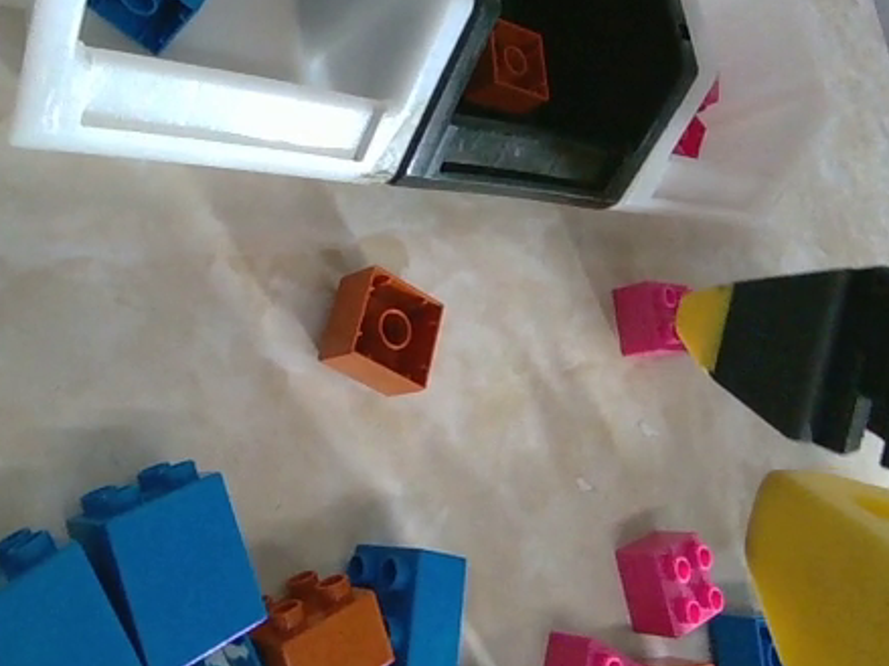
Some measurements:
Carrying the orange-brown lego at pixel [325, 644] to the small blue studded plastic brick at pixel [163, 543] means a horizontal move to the left in the frame.
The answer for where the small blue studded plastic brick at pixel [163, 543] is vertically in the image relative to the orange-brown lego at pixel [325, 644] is up.
